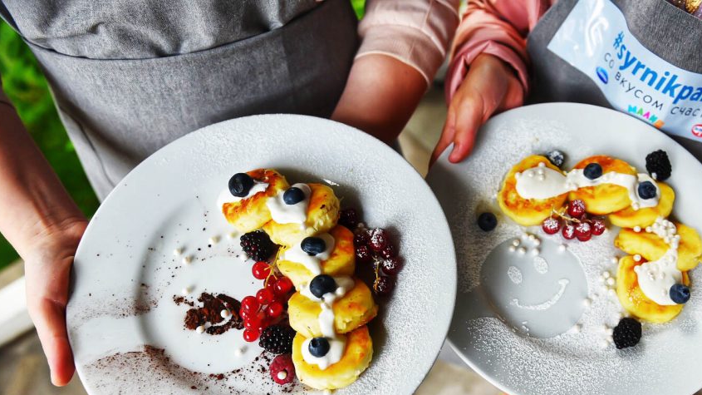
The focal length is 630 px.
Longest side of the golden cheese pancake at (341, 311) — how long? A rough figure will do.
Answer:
7 cm
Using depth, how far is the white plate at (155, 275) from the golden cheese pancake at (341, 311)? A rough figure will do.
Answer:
16 cm
